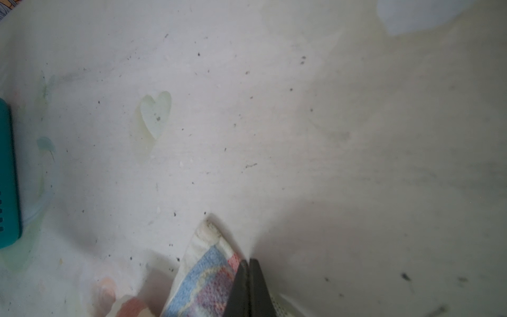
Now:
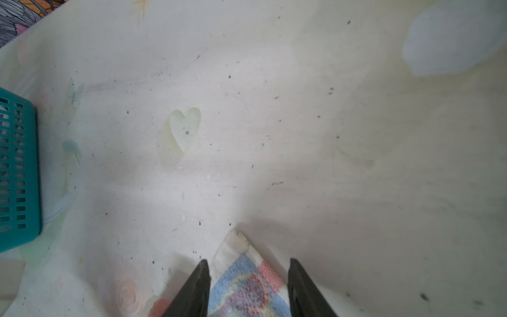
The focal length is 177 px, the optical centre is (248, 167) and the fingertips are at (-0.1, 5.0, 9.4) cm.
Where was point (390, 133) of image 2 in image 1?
[366, 100]
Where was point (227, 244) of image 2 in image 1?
[197, 236]
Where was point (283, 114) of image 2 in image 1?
[254, 90]
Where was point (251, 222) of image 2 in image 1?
[226, 209]
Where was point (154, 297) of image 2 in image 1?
[125, 297]
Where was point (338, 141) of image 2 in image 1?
[311, 114]
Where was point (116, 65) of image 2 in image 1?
[85, 53]
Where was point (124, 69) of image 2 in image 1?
[93, 56]
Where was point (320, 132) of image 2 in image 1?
[293, 106]
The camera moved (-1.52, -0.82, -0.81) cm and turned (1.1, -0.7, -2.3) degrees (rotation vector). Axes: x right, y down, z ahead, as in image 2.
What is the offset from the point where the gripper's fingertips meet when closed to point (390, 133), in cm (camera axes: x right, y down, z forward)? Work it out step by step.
Same point in image 1: (366, 100)
Lens distortion: small, but non-square pixels can throw off triangulation
Depth by eye ≈ 8.7 cm
Right of the camera = (x − centre x) × depth ÷ focal length = (390 − 248) × 8.7 ÷ 177 = 7.0 cm
Down from the camera = (y − centre y) × depth ÷ focal length = (133 − 167) × 8.7 ÷ 177 = -1.7 cm
Offset = (right, down, depth) − fingertips = (7.0, -1.7, 8.7) − (-0.1, 5.0, 9.4) = (7.1, -6.7, -0.7) cm
Between the fingers? no
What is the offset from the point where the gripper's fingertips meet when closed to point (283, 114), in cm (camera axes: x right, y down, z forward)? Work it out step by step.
Same point in image 1: (254, 90)
Lens distortion: small
With the camera's turn undone = (254, 90) rotated by (-1.1, 0.7, 2.3) degrees = (259, 94)
Parallax in x = 259 − 283 = -24 px
Pixels from centre = 259 − 248 = 11 px
Depth = (focal length × move right − pixels from centre × move ahead) ÷ parallax = (177 × (-1.52) − 11 × (-0.81)) ÷ (-24) = (-269.04 − (-8.91)) ÷ (-24) = -260.13 ÷ (-24) = 10.8 cm
Right of the camera ≈ 2.1 cm
Down from the camera ≈ -3.0 cm
Offset = (right, down, depth) − fingertips = (2.1, -3.0, 10.8) − (-0.1, 5.0, 9.4) = (2.2, -8.0, 1.4) cm
Between the fingers? no
